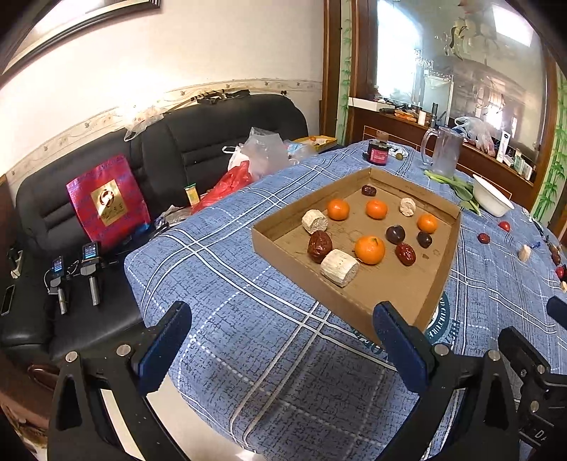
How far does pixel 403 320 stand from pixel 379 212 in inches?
9.80

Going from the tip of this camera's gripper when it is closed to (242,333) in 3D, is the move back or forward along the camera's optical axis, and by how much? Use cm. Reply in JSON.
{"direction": "forward", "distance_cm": 4.1}

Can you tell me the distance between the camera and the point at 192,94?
3.285ft

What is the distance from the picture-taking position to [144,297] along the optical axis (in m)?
0.197

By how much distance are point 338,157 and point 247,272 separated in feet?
1.335

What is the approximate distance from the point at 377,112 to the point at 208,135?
3.158ft

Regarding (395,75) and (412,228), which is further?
(395,75)

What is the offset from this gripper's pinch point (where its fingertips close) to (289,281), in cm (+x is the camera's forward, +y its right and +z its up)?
(9.9, 0.7, -1.1)

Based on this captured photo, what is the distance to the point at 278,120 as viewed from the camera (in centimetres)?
121.0

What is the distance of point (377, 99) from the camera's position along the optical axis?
1.061 meters

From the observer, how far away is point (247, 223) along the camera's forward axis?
298mm

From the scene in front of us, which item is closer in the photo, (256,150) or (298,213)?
(298,213)

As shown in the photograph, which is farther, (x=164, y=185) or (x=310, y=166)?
(x=164, y=185)

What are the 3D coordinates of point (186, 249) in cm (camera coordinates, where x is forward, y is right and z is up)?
(23.7, -11.2, -1.2)

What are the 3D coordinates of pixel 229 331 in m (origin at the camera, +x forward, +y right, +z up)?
(0.172, -0.046, -0.079)

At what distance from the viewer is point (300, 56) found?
1247 millimetres

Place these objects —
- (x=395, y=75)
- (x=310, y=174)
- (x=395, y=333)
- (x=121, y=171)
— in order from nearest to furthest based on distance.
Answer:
(x=395, y=333) → (x=310, y=174) → (x=121, y=171) → (x=395, y=75)

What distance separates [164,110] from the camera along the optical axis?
913 millimetres

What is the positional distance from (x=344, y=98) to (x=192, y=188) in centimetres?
124.4

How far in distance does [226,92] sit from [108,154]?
80.4 centimetres

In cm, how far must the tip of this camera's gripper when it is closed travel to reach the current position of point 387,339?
6.8

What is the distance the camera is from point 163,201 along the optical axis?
909mm

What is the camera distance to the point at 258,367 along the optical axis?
149mm

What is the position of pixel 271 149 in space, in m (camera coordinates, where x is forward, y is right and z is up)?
(0.821, -0.044, 0.358)

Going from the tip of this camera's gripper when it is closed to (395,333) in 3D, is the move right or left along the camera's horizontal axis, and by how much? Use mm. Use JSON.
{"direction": "right", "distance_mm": 48}

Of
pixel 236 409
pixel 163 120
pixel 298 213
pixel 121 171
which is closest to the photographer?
pixel 236 409

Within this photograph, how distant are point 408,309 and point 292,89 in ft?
5.542
